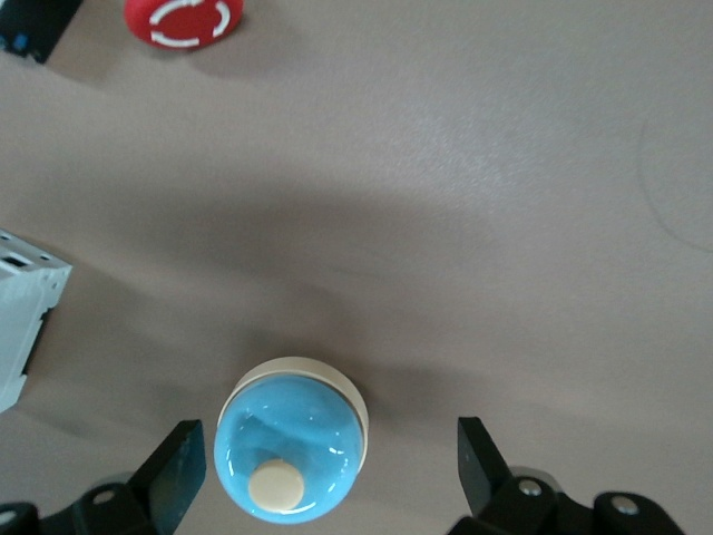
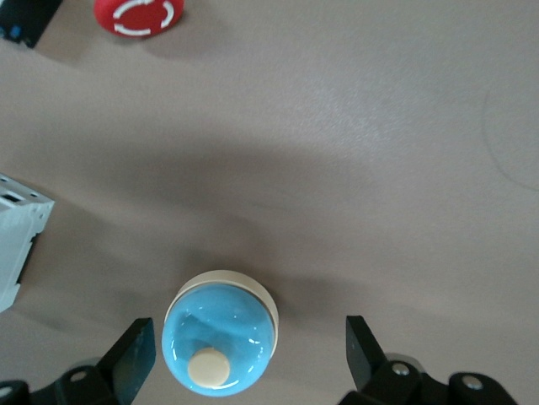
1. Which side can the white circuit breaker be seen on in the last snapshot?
Left.
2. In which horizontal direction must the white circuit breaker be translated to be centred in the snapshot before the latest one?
Right.
